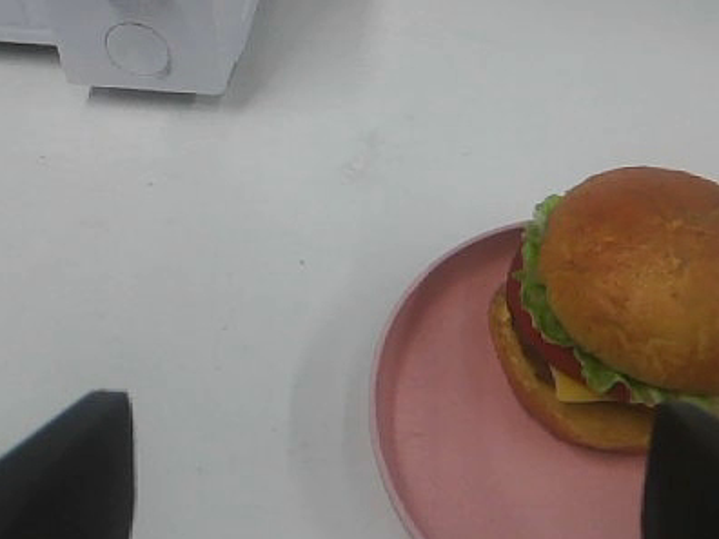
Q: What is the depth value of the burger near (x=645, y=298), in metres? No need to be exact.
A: It's 0.33 m away.
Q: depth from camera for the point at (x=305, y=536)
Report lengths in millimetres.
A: 369 mm.
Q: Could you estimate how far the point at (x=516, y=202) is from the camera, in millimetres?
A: Approximately 484 mm.
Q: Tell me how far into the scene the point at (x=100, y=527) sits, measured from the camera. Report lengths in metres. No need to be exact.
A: Around 0.11 m.
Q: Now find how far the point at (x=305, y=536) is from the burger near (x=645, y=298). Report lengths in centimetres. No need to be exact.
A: Approximately 16 cm.
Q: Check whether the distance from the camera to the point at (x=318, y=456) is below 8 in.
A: Nope
